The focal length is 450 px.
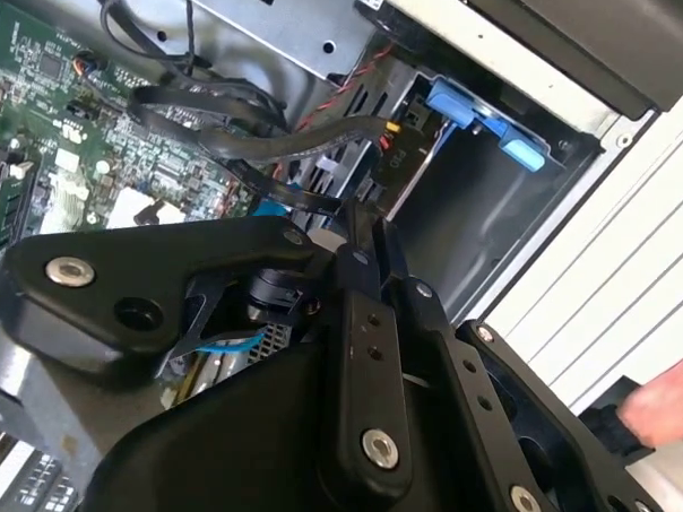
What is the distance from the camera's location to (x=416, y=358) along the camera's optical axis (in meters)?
0.103

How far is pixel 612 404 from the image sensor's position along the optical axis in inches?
24.10

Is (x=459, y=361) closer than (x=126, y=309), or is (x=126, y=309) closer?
(x=126, y=309)

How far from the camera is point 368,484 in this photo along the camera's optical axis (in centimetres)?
6.1

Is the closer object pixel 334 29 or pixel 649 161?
pixel 334 29

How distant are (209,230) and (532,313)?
0.346 meters

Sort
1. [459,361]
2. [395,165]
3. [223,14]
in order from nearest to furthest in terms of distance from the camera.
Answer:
[459,361] → [395,165] → [223,14]

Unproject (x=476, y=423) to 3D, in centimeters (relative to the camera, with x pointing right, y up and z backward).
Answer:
(2.3, -2.9, -7.7)

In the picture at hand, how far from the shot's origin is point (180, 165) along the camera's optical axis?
0.976ft

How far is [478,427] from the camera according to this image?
7.6 centimetres

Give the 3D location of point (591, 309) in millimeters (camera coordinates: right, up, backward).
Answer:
(216, -46, -382)

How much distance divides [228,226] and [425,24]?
0.272ft

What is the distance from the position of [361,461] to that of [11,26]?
0.321 meters

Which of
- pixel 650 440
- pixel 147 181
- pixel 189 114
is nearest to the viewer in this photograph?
pixel 189 114

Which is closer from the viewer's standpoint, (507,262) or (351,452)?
(351,452)

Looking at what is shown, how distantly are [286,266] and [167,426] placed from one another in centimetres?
5.1

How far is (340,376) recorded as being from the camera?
0.077m

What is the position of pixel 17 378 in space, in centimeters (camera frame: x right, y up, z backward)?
(-5.1, -1.9, -7.1)

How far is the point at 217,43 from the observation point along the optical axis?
0.892ft

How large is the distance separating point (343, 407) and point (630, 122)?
137mm

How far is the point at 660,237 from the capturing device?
349mm

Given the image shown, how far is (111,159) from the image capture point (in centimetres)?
29.5

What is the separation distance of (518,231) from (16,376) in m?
0.164
